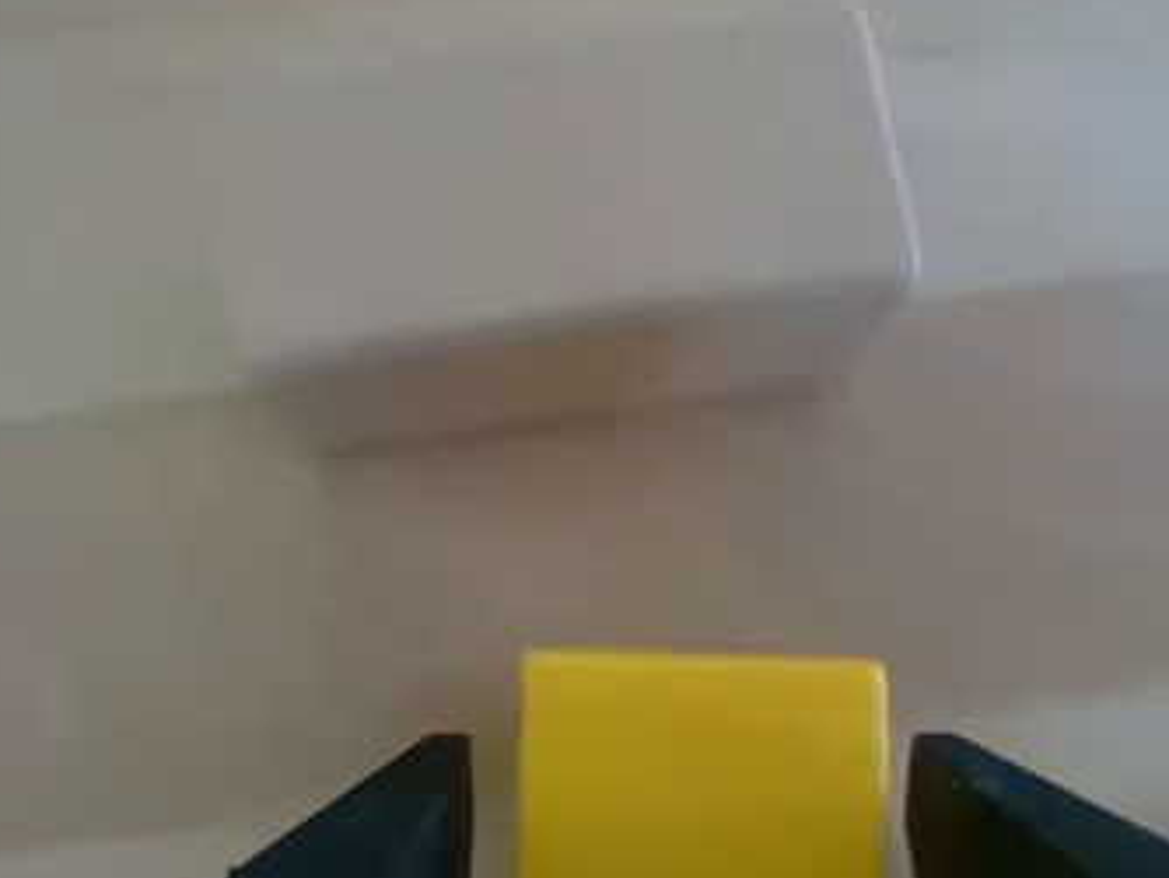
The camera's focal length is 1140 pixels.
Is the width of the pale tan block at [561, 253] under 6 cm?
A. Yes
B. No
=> A. Yes
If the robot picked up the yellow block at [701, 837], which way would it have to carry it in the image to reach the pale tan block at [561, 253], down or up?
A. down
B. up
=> B. up
